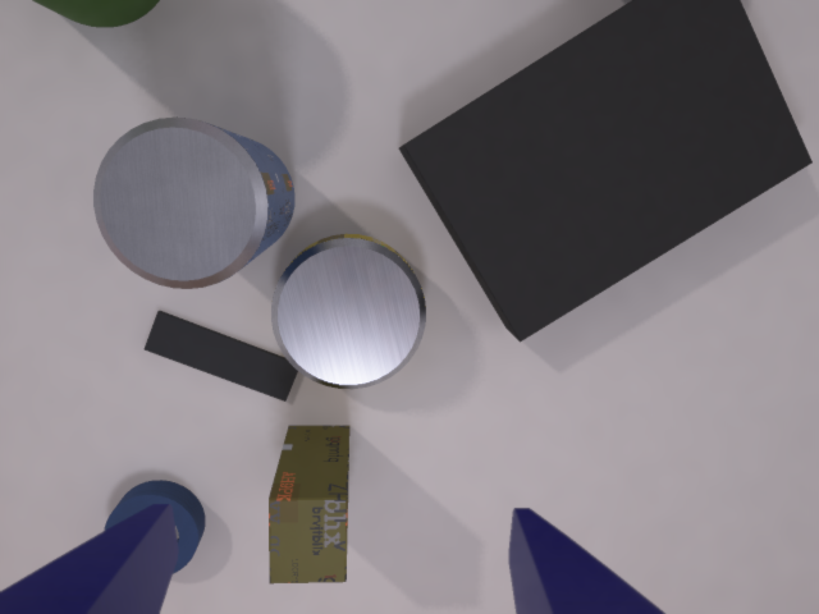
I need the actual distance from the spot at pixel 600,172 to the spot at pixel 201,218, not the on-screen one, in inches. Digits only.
8.2
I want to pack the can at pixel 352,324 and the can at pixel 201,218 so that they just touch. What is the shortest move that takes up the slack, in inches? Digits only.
0.5
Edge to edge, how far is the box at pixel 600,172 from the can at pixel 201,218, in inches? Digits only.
2.5
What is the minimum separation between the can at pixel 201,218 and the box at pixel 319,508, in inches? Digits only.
4.2
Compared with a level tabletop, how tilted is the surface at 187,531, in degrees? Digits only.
0
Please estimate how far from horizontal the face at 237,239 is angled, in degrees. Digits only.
0
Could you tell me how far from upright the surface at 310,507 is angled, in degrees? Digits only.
89
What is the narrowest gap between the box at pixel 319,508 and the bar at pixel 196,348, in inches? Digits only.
0.6
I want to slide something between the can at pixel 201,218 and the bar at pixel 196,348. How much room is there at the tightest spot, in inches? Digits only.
1.8
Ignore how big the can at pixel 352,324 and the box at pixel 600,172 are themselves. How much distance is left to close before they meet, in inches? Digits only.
1.2
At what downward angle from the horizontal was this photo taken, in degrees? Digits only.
78
